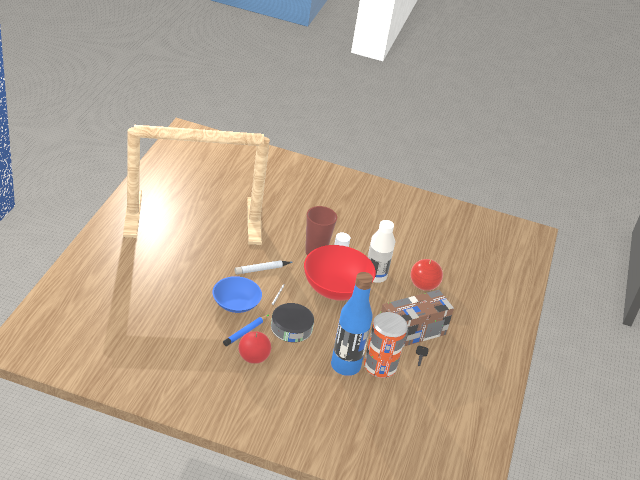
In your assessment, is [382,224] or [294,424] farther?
[382,224]

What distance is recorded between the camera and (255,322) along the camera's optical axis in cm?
199.6

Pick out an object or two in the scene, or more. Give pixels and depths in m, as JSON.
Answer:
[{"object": "marker", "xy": [244, 330], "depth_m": 1.975}, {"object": "bottle", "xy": [382, 250], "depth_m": 2.098}]

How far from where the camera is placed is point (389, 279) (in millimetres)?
2169

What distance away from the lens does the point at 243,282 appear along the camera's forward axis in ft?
6.792

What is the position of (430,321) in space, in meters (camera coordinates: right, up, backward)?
(0.222, -0.164, -2.002)

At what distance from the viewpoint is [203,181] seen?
2351 millimetres

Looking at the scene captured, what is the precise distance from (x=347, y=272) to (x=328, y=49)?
2714mm

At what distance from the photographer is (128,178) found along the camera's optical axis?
2.146 metres

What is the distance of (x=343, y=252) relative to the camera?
7.069ft

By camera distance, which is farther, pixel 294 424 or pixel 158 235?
pixel 158 235

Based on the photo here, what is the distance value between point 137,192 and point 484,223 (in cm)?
81.6

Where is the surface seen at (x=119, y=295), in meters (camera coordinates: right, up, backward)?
(-0.407, -0.113, -2.022)

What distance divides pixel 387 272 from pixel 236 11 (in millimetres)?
3006

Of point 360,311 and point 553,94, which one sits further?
point 553,94

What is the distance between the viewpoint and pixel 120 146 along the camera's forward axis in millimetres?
3881

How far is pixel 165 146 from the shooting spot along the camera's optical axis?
243.9 cm

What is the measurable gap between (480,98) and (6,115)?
2172 millimetres
